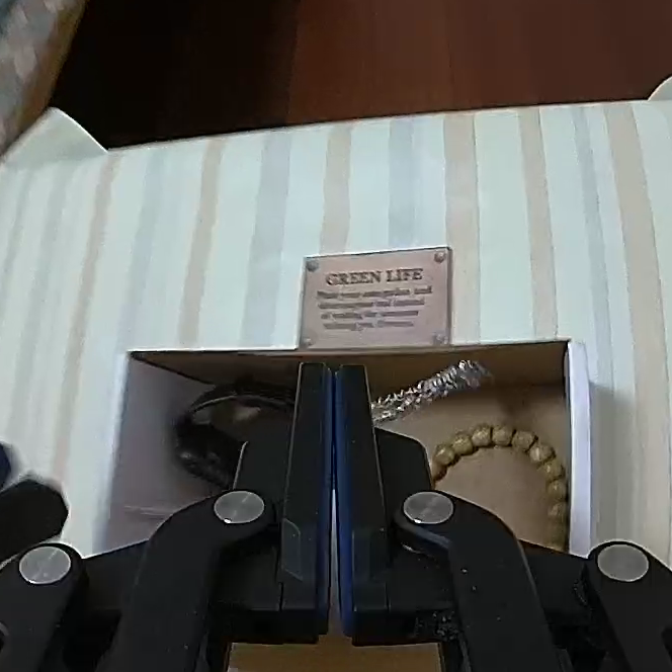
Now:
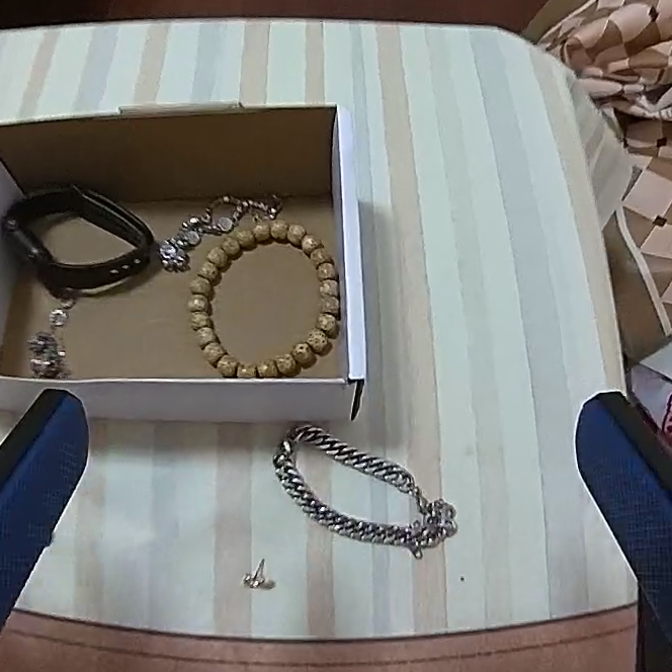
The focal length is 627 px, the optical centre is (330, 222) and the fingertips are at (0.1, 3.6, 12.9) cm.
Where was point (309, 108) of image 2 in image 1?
[537, 343]
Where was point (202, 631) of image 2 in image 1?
out of view
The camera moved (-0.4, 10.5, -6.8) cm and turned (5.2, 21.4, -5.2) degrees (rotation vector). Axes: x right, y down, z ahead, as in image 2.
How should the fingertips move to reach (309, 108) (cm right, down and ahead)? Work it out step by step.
Same point in image 1: (537, 343)
Lens distortion: small
With the camera's turn undone = (537, 343) rotated by (-5.2, -21.4, 5.2) degrees = (284, 404)
Shift in y = 404 - 108 = 296 px
Pixels from centre = 404 - 222 = 182 px
Depth = (focal length × move down - pixels from centre × move ahead) / shift = (627 × 10.5 - 182 × (-6.8)) / 296 = (6583.5 - (-1237.6)) / 296 = 7821.1 / 296 = 26.4 cm
Right of the camera = (x - centre x) × depth / focal length = (309 - 330) × 26.4 / 627 = -0.9 cm
Down from the camera = (y - centre y) × depth / focal length = (108 - 222) × 26.4 / 627 = -4.8 cm
Offset = (right, down, depth) - fingertips = (-0.9, -4.8, 26.4) - (0.1, 3.6, 12.9) = (-1.0, -8.4, 13.5) cm
Between the fingers? no
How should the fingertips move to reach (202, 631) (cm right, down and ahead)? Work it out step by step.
Same point in image 1: out of view, so can't triangulate
Estimated depth ≈ 21.7 cm
Right of the camera ≈ -5.3 cm
Down from the camera ≈ 17.0 cm
Offset = (right, down, depth) - fingertips = (-5.3, 17.0, 21.7) - (0.1, 3.6, 12.9) = (-5.4, 13.4, 8.8) cm
Between the fingers? no
